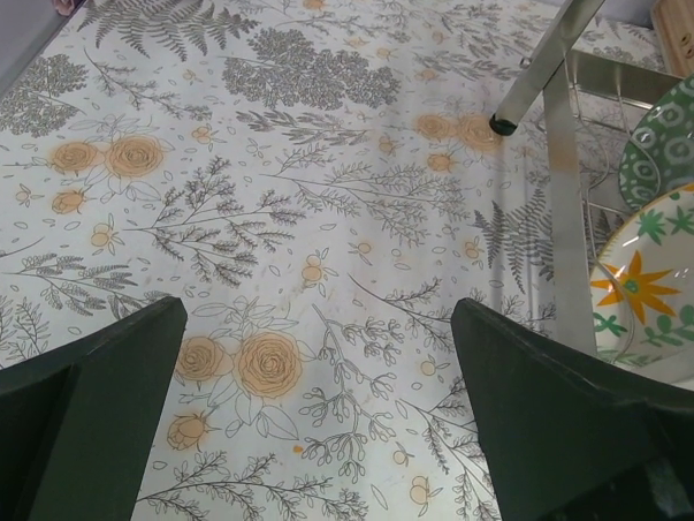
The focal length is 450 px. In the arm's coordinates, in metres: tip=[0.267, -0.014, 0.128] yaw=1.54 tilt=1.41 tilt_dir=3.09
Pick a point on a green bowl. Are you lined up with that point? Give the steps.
Green bowl: pixel (664, 134)
Going straight down, the gripper lands at: (295, 393)
Error right in the image ≈ 0.258 m
Error up in the image ≈ 0.175 m
Image right, in the arm's axes = (cos(yaw), sin(yaw)) = (cos(1.54), sin(1.54)) = (0.031, 1.000)
Image up, in the arm's axes = (-sin(yaw), cos(yaw)) = (-1.000, 0.031)
Move = error right × image right + error up × image up = 0.258 × (0.031, 1.000) + 0.175 × (-1.000, 0.031) = (-0.167, 0.263) m
Goal = tip + move = (0.267, -0.014) + (-0.167, 0.263) = (0.100, 0.249) m
Distance to move = √((-0.167)² + 0.263²) = 0.312 m
Lined up (within 0.02 m)? 0.312 ≥ 0.02, so no
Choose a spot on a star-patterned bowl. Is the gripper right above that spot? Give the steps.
Star-patterned bowl: pixel (643, 312)
Going straight down, the gripper lands at: (295, 393)
Error right in the image ≈ 0.197 m
Error up in the image ≈ 0.039 m
Image right, in the arm's axes = (cos(yaw), sin(yaw)) = (cos(1.54), sin(1.54)) = (0.031, 1.000)
Image up, in the arm's axes = (-sin(yaw), cos(yaw)) = (-1.000, 0.031)
Move = error right × image right + error up × image up = 0.197 × (0.031, 1.000) + 0.039 × (-1.000, 0.031) = (-0.033, 0.198) m
Goal = tip + move = (0.267, -0.014) + (-0.033, 0.198) = (0.234, 0.184) m
Distance to move = √((-0.033)² + 0.198²) = 0.201 m
Lined up (within 0.02 m)? 0.201 ≥ 0.02, so no
